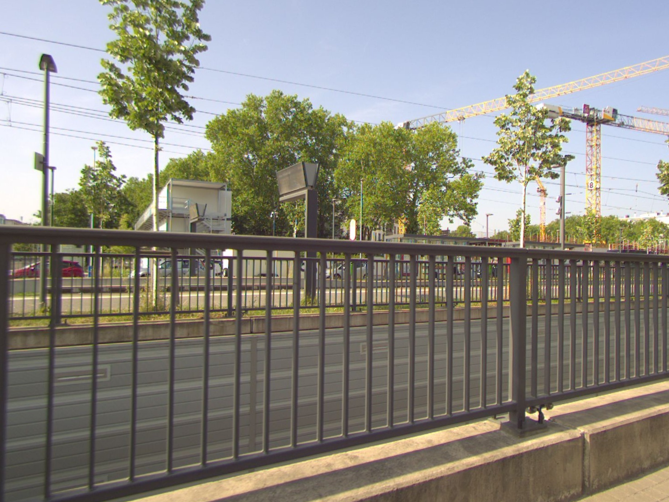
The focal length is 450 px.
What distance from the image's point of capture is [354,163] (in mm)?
53014

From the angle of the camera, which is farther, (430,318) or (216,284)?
(216,284)

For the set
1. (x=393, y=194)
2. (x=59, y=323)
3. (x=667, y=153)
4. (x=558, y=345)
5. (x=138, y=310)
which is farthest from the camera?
(x=393, y=194)

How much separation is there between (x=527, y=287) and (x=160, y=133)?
7.38 m

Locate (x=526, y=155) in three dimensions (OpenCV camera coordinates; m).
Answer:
(5.72, -2.70, 13.38)

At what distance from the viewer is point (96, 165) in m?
21.6

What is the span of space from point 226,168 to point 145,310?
1779 inches

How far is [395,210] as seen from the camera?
50.0 m

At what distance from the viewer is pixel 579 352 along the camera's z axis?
1216 cm

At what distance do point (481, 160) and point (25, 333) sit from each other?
12041 millimetres

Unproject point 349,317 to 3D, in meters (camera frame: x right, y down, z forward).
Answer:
(0.29, 1.23, 8.63)

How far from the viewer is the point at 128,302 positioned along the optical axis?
8214 mm

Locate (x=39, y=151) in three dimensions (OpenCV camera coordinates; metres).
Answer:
(-5.44, -1.76, 8.42)

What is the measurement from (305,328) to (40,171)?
18.4 feet

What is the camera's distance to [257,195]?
177 ft

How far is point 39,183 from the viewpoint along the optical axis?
832 centimetres

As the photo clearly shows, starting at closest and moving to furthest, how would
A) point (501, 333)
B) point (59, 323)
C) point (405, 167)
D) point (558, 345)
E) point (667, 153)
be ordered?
point (59, 323)
point (501, 333)
point (558, 345)
point (667, 153)
point (405, 167)

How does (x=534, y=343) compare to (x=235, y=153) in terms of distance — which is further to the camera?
(x=235, y=153)

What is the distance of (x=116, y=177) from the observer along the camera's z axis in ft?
72.0

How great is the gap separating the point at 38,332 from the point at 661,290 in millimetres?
7094

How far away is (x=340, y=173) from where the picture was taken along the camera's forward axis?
52.1 metres

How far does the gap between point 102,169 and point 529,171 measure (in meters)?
18.3

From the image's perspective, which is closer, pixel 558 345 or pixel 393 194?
pixel 558 345
